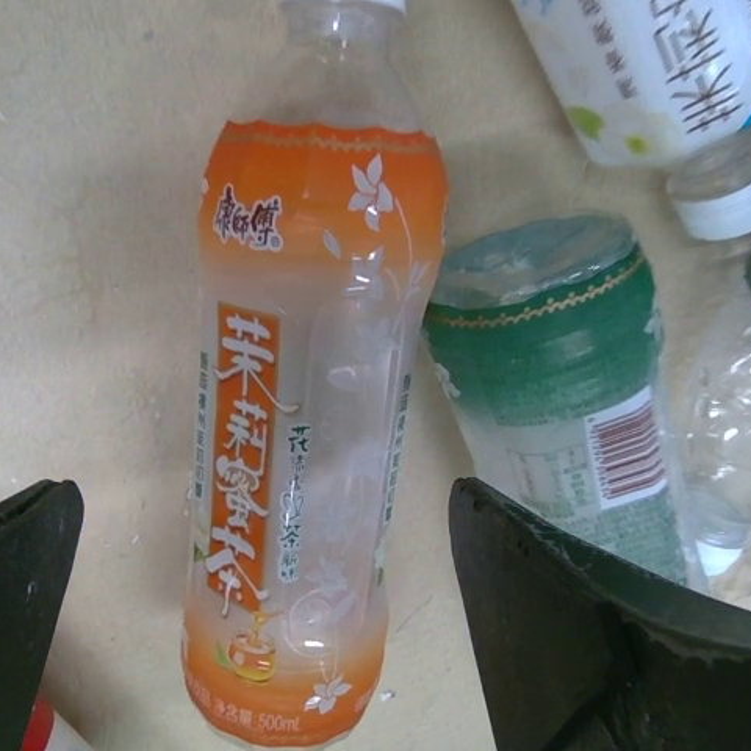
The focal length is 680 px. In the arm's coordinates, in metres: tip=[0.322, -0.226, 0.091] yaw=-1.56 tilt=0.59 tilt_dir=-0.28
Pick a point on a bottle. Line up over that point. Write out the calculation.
Bottle: pixel (326, 180)
Going straight down, the gripper lands at: (249, 452)
Offset right in the image ≈ 0.017 m
Offset up in the image ≈ 0.066 m
Image right, in the arm's axes = (cos(yaw), sin(yaw)) = (cos(-1.56), sin(-1.56)) = (0.011, -1.000)
Image up, in the arm's axes = (-sin(yaw), cos(yaw)) = (1.000, 0.011)
Move = offset right × image right + offset up × image up = 0.017 × (0.011, -1.000) + 0.066 × (1.000, 0.011) = (0.066, -0.016) m
Target = tip + move = (0.322, -0.226) + (0.066, -0.016) = (0.388, -0.242) m
Length of the move = √(0.066² + (-0.016)²) = 0.068 m
Already lined up (within 0.02 m)? 0.068 ≥ 0.02, so no
